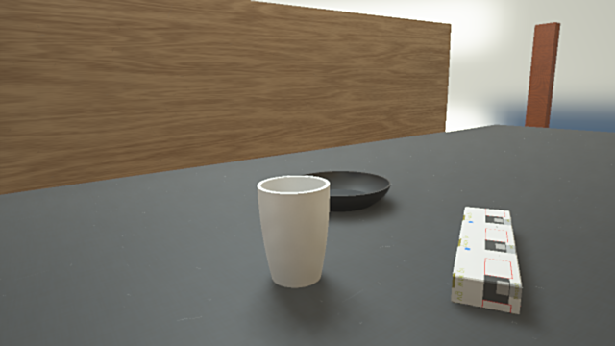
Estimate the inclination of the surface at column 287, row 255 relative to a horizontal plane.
Approximately 83°

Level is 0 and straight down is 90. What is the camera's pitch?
Approximately 13°

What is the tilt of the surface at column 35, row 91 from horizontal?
Approximately 90°

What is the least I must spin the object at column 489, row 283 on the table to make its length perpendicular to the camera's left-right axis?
Approximately 25°

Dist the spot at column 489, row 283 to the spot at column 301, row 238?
Approximately 11.7 cm

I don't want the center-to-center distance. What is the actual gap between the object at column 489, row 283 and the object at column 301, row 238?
Approximately 8.5 cm

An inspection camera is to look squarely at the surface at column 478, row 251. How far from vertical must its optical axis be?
Approximately 0°

